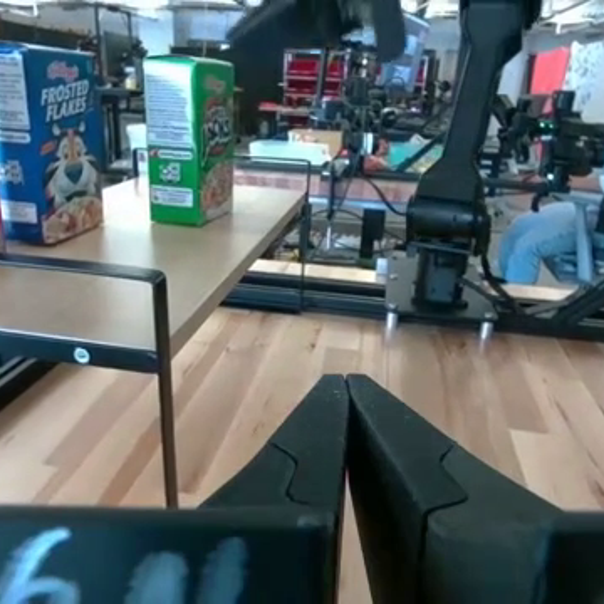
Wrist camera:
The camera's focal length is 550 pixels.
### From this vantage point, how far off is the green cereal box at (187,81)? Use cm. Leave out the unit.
40

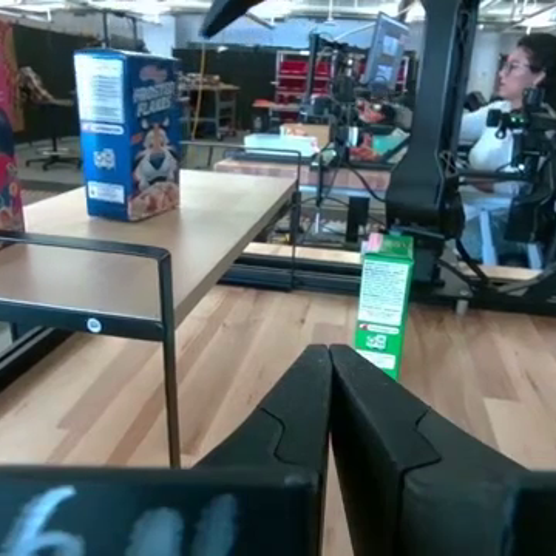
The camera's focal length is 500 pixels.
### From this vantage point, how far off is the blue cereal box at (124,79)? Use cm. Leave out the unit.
35

